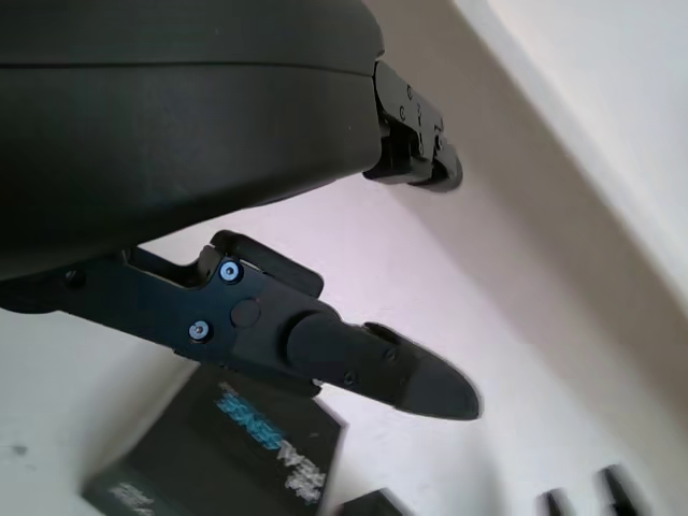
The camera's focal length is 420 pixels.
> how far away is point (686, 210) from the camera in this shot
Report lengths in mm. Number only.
328
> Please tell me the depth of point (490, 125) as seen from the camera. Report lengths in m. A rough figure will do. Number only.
0.35
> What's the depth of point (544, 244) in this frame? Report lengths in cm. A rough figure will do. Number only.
38
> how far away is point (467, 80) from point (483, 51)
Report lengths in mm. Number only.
28
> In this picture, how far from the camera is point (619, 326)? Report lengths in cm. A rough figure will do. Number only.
40
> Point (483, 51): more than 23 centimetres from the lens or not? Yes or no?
yes
